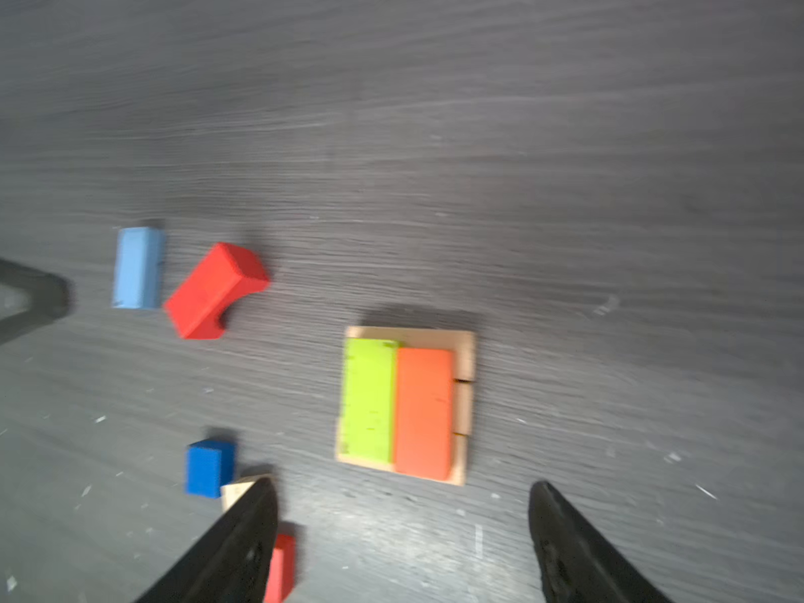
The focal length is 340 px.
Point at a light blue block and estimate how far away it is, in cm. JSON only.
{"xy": [139, 241], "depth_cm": 27.0}
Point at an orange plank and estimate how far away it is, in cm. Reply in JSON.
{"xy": [424, 367], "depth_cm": 17.5}
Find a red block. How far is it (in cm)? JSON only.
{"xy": [229, 275], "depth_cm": 21.9}
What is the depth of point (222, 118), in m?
0.274
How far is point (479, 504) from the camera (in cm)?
18.8
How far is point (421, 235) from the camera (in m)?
0.211
